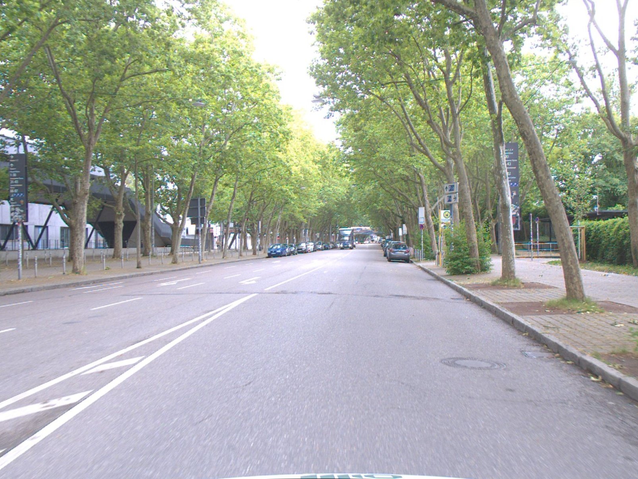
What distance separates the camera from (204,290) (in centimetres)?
1978

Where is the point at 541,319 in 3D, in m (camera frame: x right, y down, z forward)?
(4.21, 1.44, 12.19)

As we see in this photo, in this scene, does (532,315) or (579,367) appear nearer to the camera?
(579,367)

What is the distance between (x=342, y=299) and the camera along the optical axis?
1619 centimetres

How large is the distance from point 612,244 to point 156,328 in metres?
28.4

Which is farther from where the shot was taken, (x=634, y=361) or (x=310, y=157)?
(x=310, y=157)

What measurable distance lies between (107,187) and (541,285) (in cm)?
4845

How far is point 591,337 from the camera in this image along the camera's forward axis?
9932 mm

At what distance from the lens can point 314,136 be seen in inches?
3111

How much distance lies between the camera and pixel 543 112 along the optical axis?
52517 millimetres

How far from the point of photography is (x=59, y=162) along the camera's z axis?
3897 centimetres

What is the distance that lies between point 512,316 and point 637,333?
18.0 ft

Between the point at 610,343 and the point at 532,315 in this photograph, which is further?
the point at 532,315

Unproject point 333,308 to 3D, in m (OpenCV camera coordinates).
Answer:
(0.31, 1.44, 14.21)

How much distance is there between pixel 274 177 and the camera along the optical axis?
6767 cm

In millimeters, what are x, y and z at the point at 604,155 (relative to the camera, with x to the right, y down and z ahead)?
(31251, -8760, 70515)

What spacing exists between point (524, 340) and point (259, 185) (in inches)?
2163

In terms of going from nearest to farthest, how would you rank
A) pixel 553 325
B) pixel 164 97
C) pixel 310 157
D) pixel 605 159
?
pixel 553 325, pixel 164 97, pixel 605 159, pixel 310 157

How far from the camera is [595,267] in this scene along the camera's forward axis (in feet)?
99.2

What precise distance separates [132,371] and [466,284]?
16834 mm

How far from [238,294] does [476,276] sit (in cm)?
1262

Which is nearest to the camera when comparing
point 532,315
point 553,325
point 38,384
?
point 38,384

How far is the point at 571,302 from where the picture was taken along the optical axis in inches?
552
